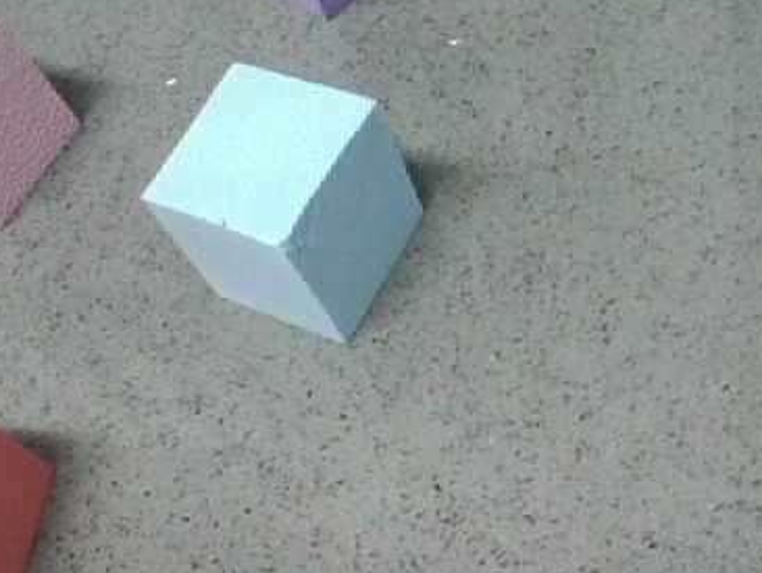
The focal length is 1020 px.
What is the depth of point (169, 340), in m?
0.384
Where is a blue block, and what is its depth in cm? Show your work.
Position in the image: (286, 196)
Opposite edges: (188, 132), (397, 258)
Apparent size = sqrt((397 - 188)^2 + (258 - 132)^2) = 244 px
Physical size: about 8.3 cm
Distance = focal length * physical size / apparent size = 1020 * 8.3 / 244 = 34.7 cm
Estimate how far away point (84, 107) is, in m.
0.451
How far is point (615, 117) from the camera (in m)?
0.376
